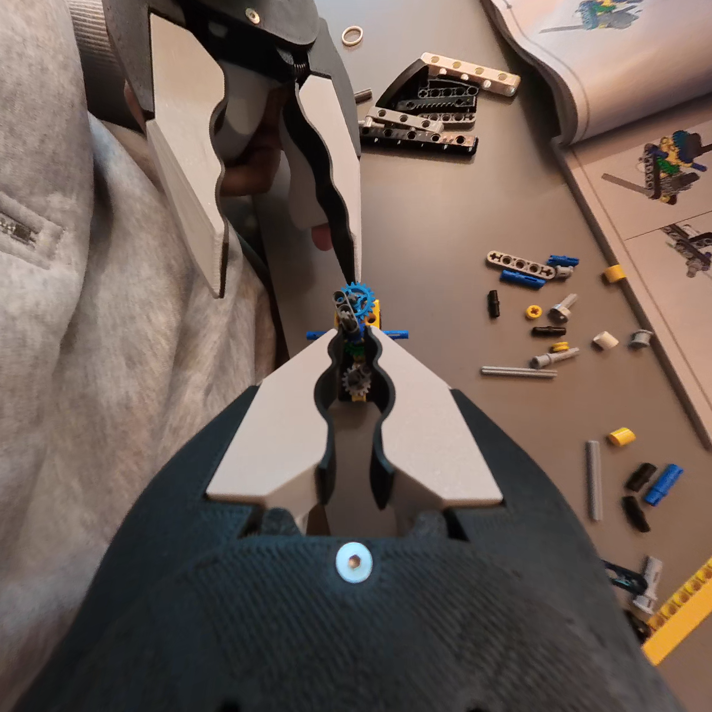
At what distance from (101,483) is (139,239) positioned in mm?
125

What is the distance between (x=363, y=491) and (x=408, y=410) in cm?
11.0

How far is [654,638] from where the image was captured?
13.7cm

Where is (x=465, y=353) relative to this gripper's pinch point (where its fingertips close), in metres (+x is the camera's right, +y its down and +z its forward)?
(0.066, 0.013, 0.026)

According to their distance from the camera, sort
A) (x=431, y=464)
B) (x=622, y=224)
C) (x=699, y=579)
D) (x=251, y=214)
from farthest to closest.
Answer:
(x=251, y=214) > (x=622, y=224) > (x=699, y=579) > (x=431, y=464)

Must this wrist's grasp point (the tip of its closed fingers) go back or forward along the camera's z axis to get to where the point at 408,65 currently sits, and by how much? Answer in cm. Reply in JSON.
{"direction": "forward", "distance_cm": 6.6}

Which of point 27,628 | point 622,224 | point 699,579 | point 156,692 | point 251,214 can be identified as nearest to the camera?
point 156,692

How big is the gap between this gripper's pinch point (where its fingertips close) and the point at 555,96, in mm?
183

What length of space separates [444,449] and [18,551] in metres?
0.160

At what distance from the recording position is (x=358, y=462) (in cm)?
17.8

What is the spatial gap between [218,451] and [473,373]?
0.482 feet

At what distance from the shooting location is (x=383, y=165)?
0.685 ft

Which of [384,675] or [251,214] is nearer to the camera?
[384,675]

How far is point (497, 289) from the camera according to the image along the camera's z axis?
0.599 feet

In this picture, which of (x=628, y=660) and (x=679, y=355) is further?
(x=679, y=355)

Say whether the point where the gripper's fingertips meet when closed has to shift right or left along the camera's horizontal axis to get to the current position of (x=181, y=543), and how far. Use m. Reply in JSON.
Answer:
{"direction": "left", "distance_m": 0.033}

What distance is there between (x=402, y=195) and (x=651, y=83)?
140 millimetres

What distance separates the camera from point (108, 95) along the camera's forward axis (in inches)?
7.63

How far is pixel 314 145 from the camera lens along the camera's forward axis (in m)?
0.148

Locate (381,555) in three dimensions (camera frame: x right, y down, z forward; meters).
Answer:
(0.004, 0.034, 0.051)

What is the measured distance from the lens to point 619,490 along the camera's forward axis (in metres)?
0.155

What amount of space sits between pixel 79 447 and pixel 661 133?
353 mm

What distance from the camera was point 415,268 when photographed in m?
0.193

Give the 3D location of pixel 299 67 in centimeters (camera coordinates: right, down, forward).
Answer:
(-2.7, -14.0, 14.5)

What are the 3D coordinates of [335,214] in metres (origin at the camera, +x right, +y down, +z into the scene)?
(-0.011, -0.073, 0.155)

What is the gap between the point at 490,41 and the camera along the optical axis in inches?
8.30

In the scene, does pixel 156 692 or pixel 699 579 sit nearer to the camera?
pixel 156 692
